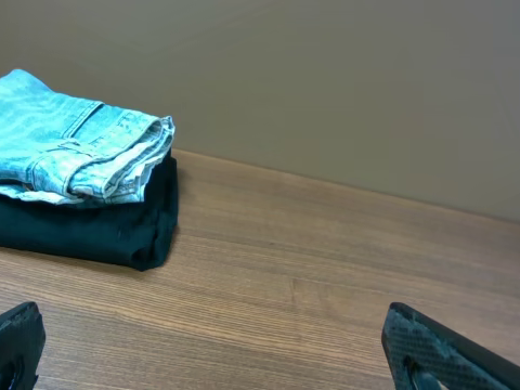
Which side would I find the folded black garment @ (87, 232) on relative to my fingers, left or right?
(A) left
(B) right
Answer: A
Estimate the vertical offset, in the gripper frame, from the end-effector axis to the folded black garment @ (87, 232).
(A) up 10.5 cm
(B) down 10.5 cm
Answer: B
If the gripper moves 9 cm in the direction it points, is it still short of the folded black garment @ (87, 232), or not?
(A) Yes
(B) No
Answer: A
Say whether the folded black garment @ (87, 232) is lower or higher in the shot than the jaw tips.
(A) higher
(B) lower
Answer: A
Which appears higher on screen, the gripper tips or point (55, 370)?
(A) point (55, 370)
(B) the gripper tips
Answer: B
